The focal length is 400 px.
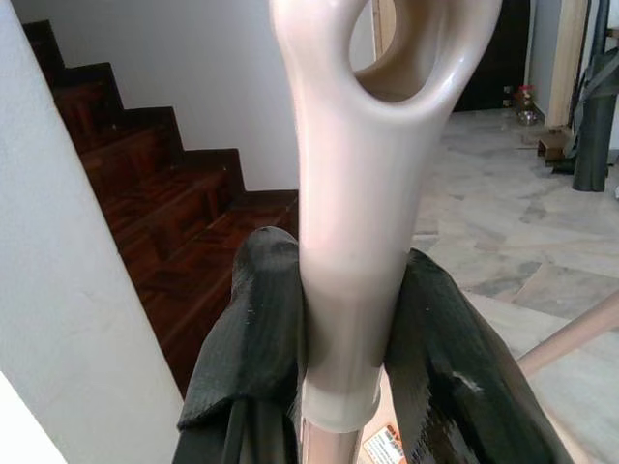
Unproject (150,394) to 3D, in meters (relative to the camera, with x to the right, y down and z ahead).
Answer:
(-0.189, 0.188, 0.454)

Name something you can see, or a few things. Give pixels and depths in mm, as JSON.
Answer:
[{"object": "broom handle", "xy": [352, 193], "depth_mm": 61}]

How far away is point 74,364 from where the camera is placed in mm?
366

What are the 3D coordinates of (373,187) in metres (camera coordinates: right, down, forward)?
(0.009, -0.007, 0.060)

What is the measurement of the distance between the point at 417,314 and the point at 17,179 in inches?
14.05

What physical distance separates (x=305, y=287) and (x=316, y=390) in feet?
0.102

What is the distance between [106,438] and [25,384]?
11.7 centimetres

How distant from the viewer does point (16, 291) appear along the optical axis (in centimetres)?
31.6

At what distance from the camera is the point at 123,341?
1.367 ft

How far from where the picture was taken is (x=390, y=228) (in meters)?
0.065

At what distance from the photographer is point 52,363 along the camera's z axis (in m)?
0.347

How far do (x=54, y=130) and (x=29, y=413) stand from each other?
0.794 ft

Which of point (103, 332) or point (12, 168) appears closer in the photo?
point (12, 168)

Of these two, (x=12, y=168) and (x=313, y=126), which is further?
(x=12, y=168)

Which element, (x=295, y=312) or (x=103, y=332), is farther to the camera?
(x=103, y=332)

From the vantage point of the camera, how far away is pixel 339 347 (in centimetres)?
8.0

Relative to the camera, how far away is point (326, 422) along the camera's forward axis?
100mm

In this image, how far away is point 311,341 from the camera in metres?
0.081
